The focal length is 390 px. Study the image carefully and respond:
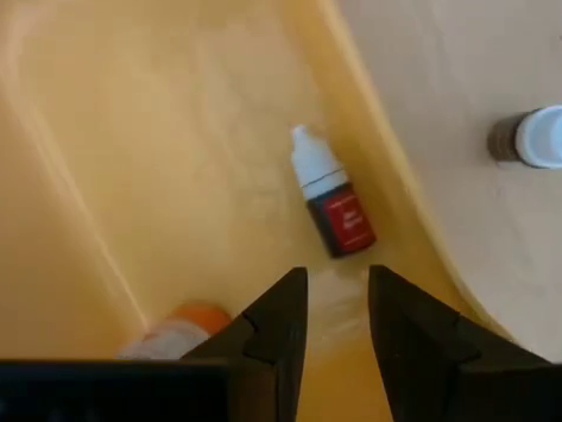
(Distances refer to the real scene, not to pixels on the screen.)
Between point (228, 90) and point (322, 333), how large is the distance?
0.10 meters

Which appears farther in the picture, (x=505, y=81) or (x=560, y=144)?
(x=505, y=81)

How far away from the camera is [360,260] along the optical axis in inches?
5.70

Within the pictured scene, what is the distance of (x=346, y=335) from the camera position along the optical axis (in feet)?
0.49

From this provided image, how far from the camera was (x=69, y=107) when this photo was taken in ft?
0.54

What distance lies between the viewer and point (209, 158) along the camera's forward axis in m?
0.15

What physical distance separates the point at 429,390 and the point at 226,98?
4.70 inches

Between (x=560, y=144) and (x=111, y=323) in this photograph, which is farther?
(x=111, y=323)

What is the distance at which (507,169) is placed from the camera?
0.13 m

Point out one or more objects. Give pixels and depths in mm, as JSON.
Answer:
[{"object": "small red-labelled bottle", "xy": [330, 208], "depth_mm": 136}]

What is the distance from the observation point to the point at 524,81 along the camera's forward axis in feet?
0.42

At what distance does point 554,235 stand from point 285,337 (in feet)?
0.40

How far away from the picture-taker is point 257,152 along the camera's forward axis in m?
0.15

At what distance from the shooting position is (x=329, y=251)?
5.59 inches

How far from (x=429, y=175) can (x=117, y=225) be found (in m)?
0.12

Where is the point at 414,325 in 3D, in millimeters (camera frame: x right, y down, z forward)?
(25, 21, 70)

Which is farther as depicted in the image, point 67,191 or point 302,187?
point 67,191

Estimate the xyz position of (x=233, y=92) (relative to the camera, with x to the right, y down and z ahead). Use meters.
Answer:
(-0.017, -0.044, 0.146)
